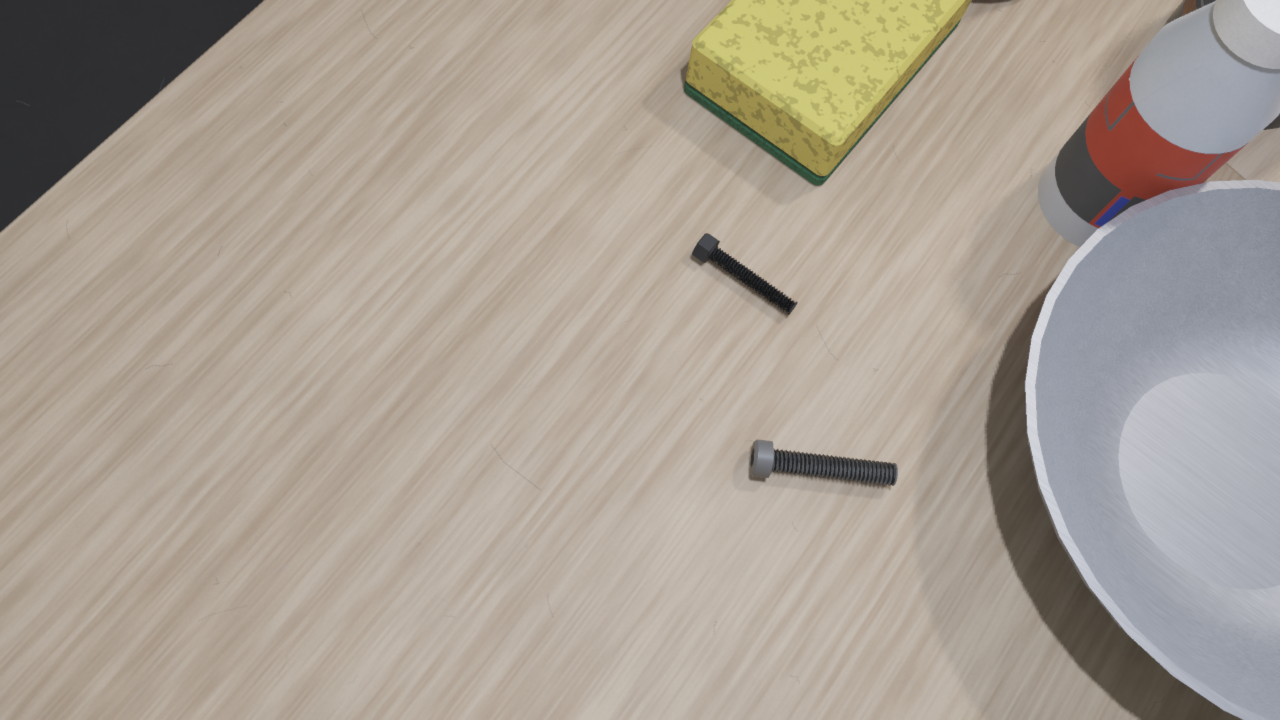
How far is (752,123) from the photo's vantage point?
39.0cm

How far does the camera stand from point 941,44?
0.419m

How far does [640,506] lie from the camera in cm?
34.7

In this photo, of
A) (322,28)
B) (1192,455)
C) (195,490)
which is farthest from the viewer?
(322,28)

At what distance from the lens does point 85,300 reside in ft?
1.174

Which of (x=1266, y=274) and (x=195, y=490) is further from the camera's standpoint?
(x=1266, y=274)

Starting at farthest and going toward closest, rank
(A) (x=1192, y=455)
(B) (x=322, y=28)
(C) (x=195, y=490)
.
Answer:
(B) (x=322, y=28)
(A) (x=1192, y=455)
(C) (x=195, y=490)

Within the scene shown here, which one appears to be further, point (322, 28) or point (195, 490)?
point (322, 28)

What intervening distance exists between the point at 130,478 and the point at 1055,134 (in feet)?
1.173

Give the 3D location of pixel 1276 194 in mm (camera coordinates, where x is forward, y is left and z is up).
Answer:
(352, -213, 55)

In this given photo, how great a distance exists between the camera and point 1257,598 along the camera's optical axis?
347 millimetres

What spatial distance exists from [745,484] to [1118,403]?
0.135m

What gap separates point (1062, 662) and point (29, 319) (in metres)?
0.360

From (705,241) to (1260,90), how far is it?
0.175 meters

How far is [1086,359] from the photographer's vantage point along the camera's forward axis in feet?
1.186

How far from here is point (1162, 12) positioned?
1.434 ft

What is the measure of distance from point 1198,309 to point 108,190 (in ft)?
1.278

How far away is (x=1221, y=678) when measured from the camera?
0.313 m

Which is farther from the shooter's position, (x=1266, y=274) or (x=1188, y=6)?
(x=1188, y=6)

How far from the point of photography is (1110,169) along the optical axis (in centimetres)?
35.6

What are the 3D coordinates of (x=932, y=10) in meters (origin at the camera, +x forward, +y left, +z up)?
(0.390, -0.108, 0.129)

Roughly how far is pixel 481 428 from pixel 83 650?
137 millimetres

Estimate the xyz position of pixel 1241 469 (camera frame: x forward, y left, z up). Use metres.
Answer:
(0.363, -0.208, -0.038)
